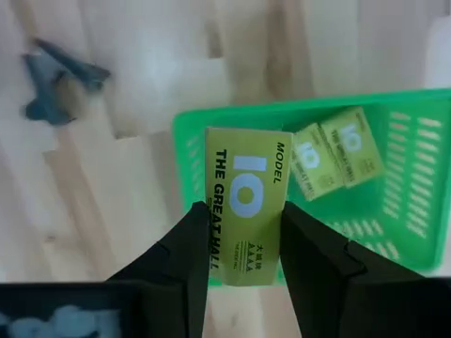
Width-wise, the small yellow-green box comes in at 0.9 inches.
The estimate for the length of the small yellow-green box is 1.9 inches.
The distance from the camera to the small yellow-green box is 3.7 inches.
